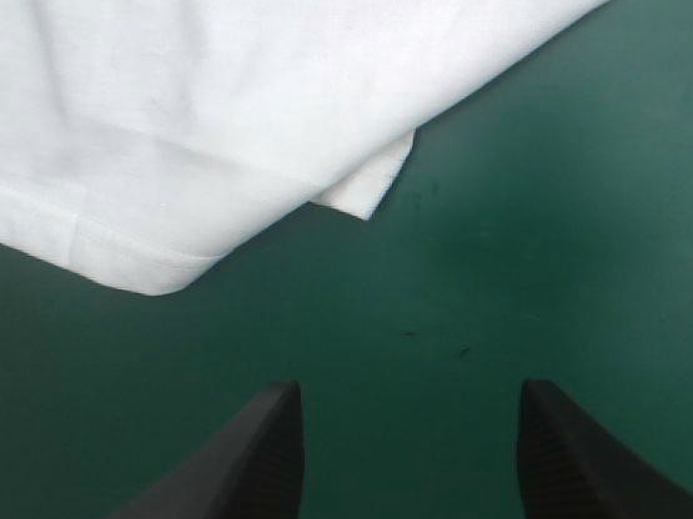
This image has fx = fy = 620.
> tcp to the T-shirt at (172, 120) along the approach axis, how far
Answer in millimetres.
106 mm
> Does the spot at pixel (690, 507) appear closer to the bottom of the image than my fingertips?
yes
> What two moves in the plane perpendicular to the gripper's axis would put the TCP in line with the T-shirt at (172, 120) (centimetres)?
left by 7.7 cm / up by 4.5 cm
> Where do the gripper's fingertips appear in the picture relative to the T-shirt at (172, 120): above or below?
below
